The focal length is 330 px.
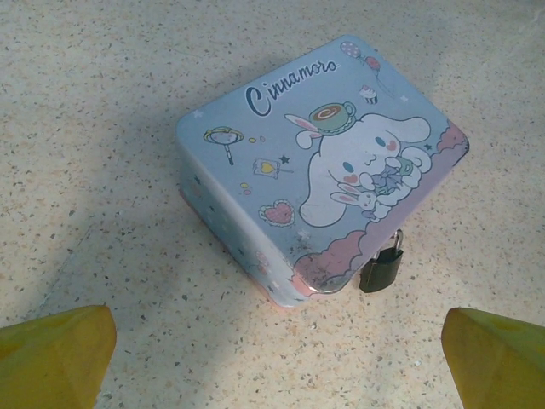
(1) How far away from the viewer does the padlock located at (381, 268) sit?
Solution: 233 millimetres
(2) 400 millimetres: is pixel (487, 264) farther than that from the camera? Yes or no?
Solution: no
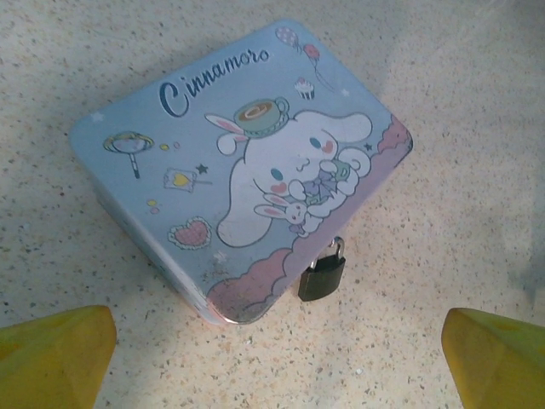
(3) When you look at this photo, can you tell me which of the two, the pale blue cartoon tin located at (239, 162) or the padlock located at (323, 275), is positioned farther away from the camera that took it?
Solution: the padlock
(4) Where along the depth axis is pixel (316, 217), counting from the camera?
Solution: 179 millimetres
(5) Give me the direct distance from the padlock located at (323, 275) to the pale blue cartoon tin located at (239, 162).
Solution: 95 millimetres
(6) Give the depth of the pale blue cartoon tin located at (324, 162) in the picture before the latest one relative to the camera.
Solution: 199 millimetres
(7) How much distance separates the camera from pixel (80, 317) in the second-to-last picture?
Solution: 80 millimetres
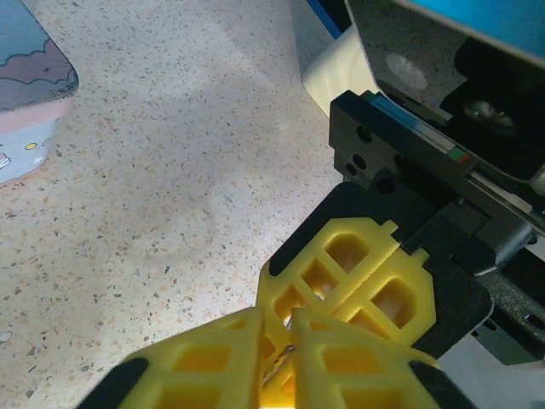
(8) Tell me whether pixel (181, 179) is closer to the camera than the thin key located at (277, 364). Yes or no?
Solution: no
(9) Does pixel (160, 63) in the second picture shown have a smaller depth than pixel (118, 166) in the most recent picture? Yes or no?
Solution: no
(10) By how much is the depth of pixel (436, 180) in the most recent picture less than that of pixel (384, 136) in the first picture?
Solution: 124 millimetres
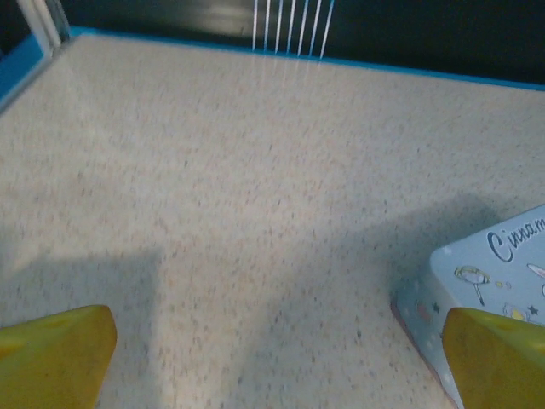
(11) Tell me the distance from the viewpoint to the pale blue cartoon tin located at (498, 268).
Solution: 211 millimetres
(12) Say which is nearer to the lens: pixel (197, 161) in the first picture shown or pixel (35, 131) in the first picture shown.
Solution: pixel (197, 161) in the first picture shown
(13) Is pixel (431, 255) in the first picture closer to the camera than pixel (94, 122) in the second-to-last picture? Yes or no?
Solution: no
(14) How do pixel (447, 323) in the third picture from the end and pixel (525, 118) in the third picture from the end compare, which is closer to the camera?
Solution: pixel (447, 323) in the third picture from the end
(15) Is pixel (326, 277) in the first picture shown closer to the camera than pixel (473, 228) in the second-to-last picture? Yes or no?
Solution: no
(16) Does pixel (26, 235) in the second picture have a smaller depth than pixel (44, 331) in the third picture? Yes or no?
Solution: no
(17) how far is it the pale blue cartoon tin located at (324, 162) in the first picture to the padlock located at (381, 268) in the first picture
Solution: 90 millimetres
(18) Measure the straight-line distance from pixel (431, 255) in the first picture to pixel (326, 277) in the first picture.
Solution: 155 millimetres
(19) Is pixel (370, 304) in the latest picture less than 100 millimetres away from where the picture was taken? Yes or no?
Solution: no
